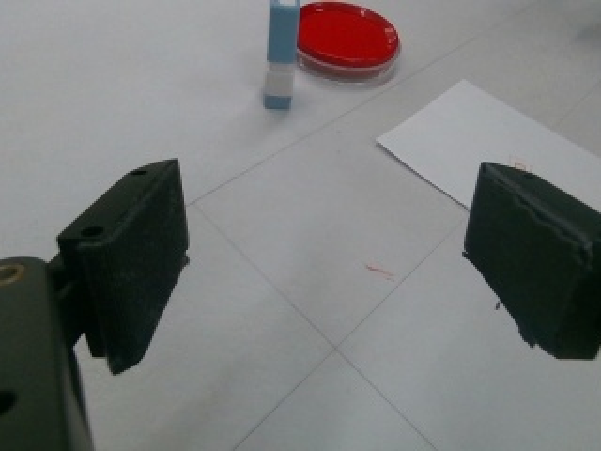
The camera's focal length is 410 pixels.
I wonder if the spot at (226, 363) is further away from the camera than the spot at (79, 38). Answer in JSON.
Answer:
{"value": false}
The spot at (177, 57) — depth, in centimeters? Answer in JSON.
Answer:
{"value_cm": 25.3}
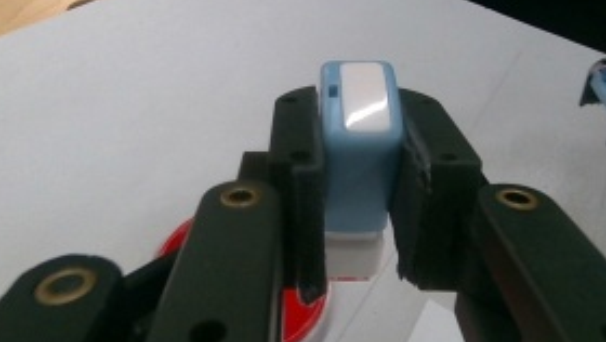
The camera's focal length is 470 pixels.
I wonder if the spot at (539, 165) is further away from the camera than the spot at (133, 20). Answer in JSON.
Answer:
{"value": false}
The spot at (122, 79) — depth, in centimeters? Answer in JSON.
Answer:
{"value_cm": 30.7}
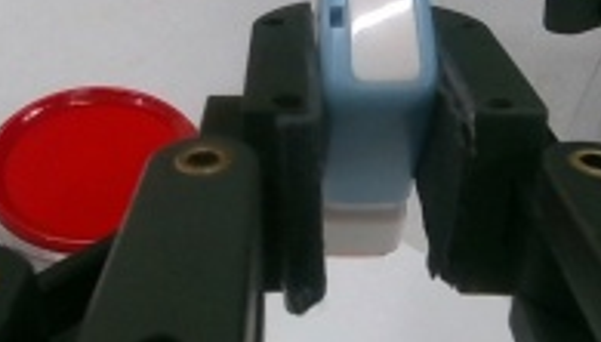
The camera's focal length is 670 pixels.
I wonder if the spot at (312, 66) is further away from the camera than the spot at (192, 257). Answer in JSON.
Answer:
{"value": true}
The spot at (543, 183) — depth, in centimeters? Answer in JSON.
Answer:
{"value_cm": 7.4}
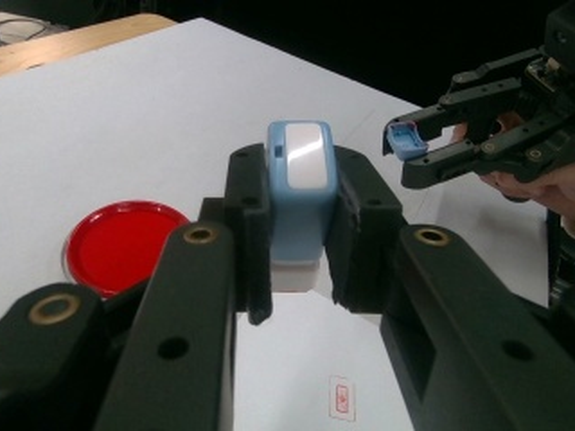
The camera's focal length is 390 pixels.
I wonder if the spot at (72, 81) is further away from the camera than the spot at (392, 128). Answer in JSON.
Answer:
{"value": true}
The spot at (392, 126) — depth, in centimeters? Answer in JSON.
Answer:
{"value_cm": 23.8}
